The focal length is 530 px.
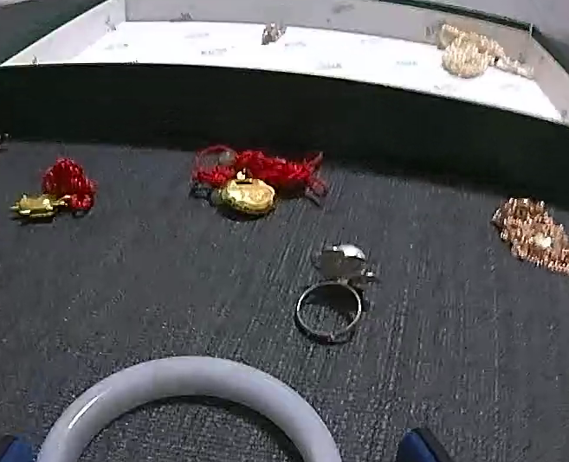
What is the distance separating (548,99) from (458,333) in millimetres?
246

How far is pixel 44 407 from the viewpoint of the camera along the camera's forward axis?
0.121 m

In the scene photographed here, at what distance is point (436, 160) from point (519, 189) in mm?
41

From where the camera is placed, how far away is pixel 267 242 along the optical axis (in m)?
0.180

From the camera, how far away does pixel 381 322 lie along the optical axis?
0.154m

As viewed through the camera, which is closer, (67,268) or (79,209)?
(67,268)

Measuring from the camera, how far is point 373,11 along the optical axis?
0.381 metres

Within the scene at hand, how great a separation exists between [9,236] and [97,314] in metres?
0.057

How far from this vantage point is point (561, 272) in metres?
0.180

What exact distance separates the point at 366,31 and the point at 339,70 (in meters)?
0.094

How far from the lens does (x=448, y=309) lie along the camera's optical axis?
0.525ft

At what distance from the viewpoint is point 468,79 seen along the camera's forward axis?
33.2cm

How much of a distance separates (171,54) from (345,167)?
17.2cm

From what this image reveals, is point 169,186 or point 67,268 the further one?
point 169,186

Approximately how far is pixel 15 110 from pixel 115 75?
0.206 ft

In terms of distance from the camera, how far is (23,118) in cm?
24.3

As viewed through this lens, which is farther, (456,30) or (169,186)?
(456,30)

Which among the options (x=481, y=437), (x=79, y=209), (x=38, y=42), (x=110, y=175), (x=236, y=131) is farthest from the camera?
(x=38, y=42)

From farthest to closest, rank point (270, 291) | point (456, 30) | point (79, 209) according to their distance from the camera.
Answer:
point (456, 30) → point (79, 209) → point (270, 291)

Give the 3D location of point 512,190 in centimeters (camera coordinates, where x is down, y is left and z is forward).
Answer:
(-2.0, -10.2, 22.3)

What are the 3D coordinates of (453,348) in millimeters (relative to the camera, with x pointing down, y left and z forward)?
(33, -50, 148)

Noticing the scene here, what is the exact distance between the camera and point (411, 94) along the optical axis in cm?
20.9

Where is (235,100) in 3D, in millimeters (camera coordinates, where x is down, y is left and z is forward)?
(-56, 20, 224)
